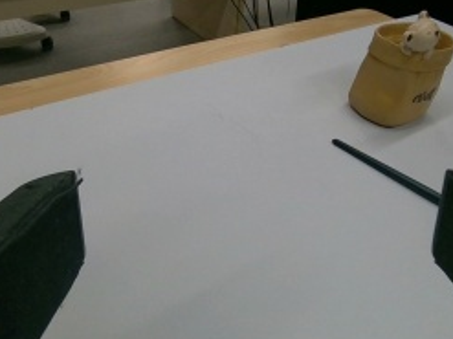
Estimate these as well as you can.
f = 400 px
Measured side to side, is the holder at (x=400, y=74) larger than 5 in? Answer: No
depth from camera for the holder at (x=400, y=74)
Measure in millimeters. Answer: 350 mm
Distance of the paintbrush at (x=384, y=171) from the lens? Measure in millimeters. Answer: 329 mm
